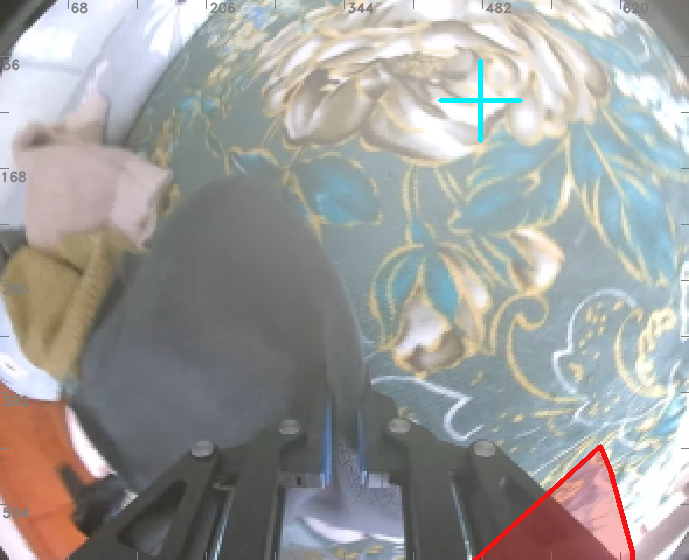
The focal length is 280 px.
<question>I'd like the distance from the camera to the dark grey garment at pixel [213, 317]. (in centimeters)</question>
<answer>14.6</answer>
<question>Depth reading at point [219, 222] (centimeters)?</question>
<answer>14.8</answer>
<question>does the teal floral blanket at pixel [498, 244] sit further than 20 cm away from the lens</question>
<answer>No.</answer>
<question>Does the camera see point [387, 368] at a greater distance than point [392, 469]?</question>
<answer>Yes.</answer>
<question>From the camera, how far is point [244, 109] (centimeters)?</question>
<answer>17.1</answer>
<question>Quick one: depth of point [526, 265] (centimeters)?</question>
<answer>11.0</answer>
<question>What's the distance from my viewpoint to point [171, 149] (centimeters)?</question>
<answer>20.9</answer>
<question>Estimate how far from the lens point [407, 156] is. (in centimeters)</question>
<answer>13.0</answer>
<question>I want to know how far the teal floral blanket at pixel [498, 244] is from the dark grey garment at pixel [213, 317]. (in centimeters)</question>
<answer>15.5</answer>
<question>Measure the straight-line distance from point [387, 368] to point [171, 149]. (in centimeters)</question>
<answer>26.5</answer>
